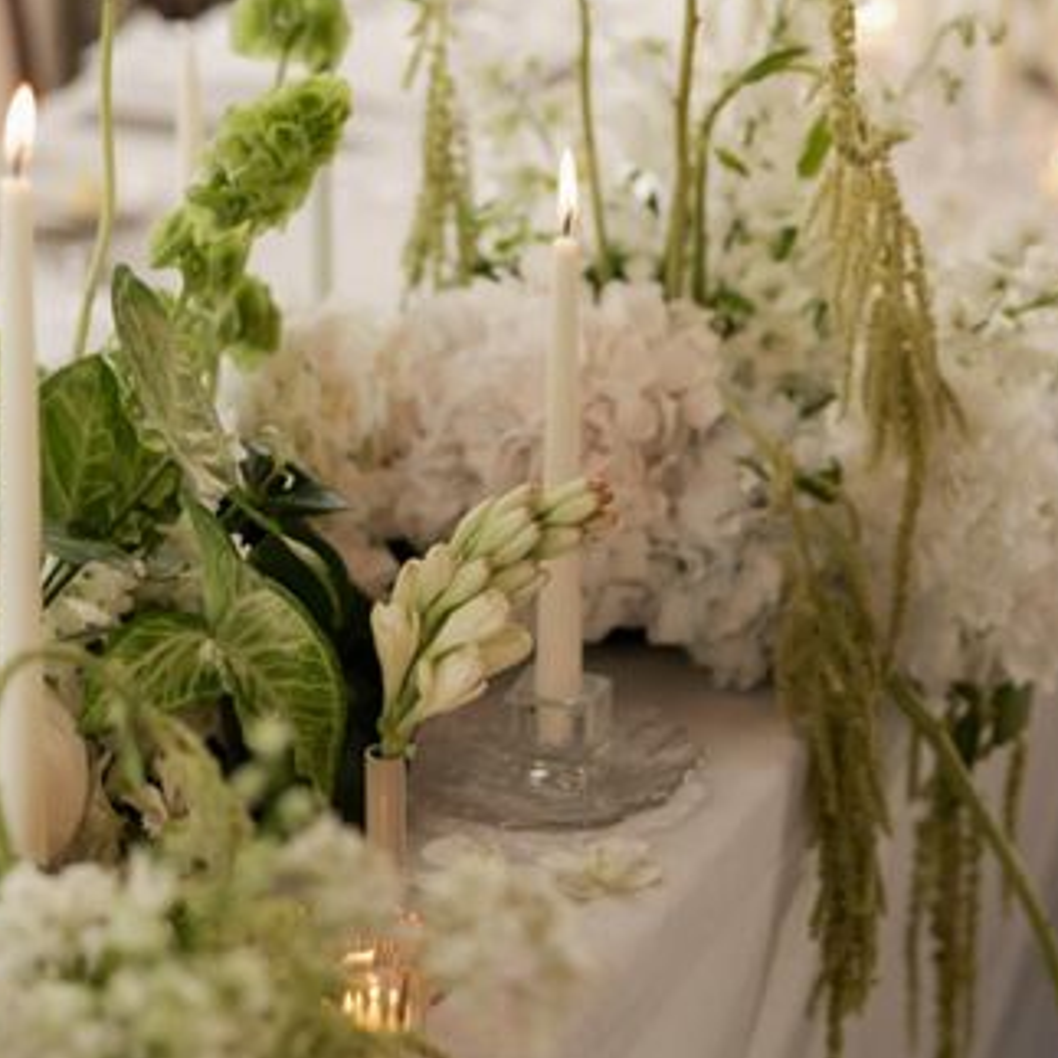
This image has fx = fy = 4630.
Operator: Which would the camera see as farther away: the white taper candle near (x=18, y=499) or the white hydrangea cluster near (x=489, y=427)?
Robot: white hydrangea cluster
